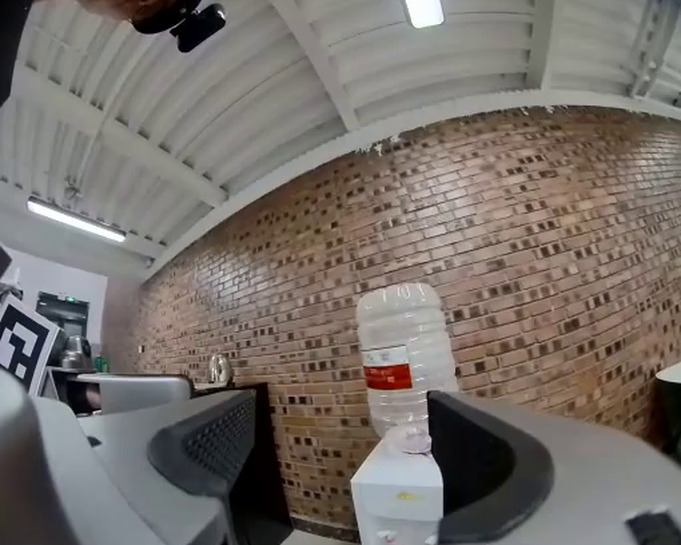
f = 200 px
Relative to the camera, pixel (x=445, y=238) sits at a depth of 93 cm.
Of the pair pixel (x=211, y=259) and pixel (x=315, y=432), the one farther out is pixel (x=211, y=259).
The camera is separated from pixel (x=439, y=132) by 112 cm.
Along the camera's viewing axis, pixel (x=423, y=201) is 103 cm out.
